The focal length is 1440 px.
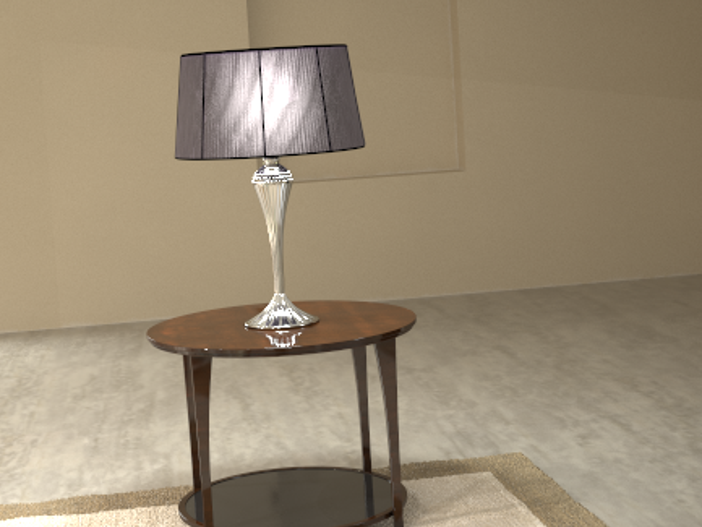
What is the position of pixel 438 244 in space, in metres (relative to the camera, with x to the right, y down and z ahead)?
(0.43, -0.10, 7.10)

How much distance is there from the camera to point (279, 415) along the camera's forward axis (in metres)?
4.80

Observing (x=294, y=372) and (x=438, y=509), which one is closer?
(x=438, y=509)

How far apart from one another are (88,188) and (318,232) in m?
1.13

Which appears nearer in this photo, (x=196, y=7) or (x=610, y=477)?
(x=610, y=477)

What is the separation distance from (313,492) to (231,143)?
0.96 metres

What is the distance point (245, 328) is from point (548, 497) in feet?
2.92

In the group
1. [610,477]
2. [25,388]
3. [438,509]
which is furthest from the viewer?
[25,388]

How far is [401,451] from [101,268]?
9.59 feet

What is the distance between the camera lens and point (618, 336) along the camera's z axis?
5.85 m

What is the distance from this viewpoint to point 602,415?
4.57m

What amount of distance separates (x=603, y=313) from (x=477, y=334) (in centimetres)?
67

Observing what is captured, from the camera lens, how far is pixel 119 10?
669cm

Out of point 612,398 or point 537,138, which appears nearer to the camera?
point 612,398

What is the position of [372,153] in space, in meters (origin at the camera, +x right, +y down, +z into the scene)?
(0.10, -0.55, 7.14)

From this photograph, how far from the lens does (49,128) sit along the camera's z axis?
6700 millimetres

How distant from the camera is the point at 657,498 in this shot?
3.70 metres

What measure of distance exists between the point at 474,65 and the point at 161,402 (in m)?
2.74

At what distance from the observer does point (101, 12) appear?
6.68 meters

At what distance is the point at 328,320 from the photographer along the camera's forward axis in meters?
3.60

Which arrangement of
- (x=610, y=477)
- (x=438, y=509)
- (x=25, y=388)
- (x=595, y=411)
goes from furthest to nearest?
(x=25, y=388) > (x=595, y=411) > (x=610, y=477) > (x=438, y=509)

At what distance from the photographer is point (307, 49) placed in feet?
11.0

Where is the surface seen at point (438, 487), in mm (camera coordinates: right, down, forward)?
(229, 587, 3830)
